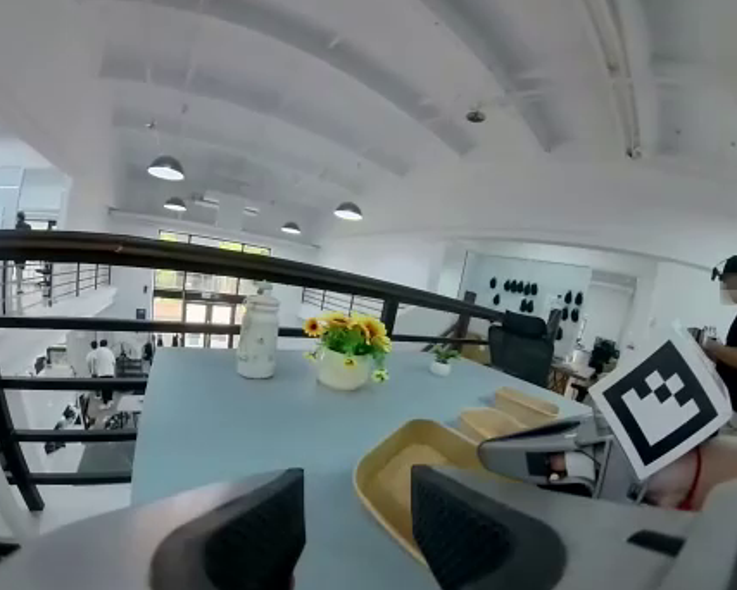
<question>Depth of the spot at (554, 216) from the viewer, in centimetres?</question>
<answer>approx. 319.8 cm</answer>
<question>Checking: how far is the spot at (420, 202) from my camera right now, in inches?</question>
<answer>approx. 198.3 in</answer>
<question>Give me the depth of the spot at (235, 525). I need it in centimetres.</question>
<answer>approx. 4.5 cm</answer>
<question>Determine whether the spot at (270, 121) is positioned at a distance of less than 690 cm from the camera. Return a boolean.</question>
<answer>true</answer>
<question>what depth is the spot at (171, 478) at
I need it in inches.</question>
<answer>approx. 7.3 in</answer>
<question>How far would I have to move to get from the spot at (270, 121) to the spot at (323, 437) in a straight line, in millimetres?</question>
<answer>approx. 4850 mm</answer>
